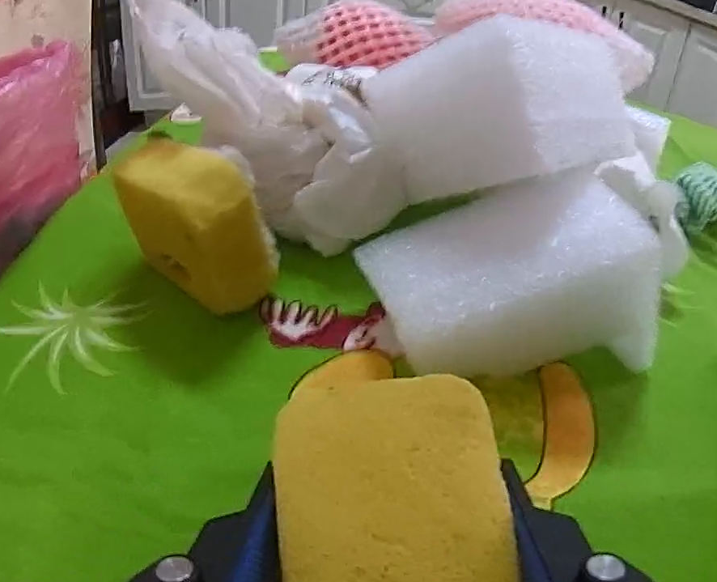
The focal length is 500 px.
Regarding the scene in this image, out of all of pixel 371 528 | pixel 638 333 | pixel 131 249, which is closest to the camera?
pixel 371 528

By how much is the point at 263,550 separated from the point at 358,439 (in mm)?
31

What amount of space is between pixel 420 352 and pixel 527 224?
5.1 centimetres

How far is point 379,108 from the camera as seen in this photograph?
17.5cm

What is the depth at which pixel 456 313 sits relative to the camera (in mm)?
136

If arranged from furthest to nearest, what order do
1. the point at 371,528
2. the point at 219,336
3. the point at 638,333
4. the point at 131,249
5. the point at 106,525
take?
the point at 131,249
the point at 219,336
the point at 638,333
the point at 106,525
the point at 371,528

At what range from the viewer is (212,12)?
5.189 ft

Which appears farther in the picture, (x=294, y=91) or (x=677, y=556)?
(x=294, y=91)

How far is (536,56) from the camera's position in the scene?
5.24 inches

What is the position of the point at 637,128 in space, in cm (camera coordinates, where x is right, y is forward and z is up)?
(14.4, 22.5, 9.1)

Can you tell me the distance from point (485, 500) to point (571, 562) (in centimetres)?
2.3

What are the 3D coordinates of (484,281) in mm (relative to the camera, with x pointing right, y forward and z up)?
(35, 138, 3)

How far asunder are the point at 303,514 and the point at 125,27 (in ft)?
6.903

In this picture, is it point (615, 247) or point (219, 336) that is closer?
point (615, 247)

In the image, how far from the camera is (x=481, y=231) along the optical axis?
152 millimetres

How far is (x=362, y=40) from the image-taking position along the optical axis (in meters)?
0.276

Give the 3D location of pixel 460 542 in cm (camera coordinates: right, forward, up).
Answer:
(1.9, 8.6, -4.8)

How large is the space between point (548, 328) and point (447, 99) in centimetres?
7.7

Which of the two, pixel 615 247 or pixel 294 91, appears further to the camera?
pixel 294 91

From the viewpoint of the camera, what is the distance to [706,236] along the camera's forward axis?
0.244 meters

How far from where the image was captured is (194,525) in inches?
4.58

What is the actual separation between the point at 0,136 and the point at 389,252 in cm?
18.4

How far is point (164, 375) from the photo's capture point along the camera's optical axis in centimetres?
15.5
